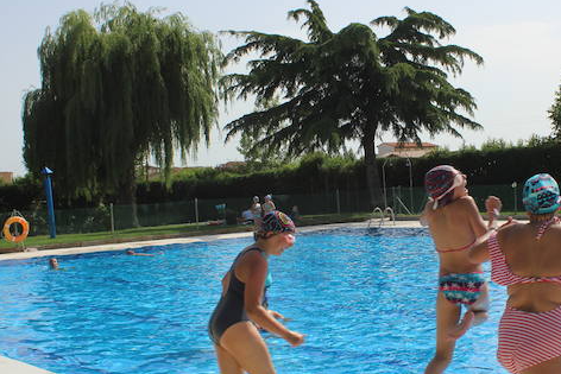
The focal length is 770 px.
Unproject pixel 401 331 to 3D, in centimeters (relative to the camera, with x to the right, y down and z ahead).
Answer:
(167, 201, 1059)

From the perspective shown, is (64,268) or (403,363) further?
(64,268)

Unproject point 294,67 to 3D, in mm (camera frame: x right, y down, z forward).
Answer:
(687, -5769, 37355)

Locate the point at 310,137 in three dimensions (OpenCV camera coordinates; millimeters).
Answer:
(1415, -2296, 35633)

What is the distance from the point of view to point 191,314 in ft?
43.3

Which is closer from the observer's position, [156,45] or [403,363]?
[403,363]

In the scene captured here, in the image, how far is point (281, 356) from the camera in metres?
9.49

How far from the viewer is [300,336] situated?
4633mm

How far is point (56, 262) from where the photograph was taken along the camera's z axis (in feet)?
73.0

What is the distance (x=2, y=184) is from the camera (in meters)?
41.5

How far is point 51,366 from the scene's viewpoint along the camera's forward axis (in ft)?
32.9

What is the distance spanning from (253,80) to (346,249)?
52.2 ft

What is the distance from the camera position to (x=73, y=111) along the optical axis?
33.7 m

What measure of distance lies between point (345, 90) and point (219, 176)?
12405 mm

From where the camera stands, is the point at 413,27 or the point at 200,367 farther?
the point at 413,27

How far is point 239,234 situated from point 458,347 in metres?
21.8

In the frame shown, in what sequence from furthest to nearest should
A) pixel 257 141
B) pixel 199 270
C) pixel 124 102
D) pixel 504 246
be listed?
pixel 257 141
pixel 124 102
pixel 199 270
pixel 504 246

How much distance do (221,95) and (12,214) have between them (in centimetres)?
1038

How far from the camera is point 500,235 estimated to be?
3747 mm

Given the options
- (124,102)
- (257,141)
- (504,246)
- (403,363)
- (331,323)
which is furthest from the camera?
(257,141)

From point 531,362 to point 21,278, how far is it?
18706 millimetres

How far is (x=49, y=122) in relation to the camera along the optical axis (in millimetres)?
34849

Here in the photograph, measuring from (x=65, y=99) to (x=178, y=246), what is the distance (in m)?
10.3
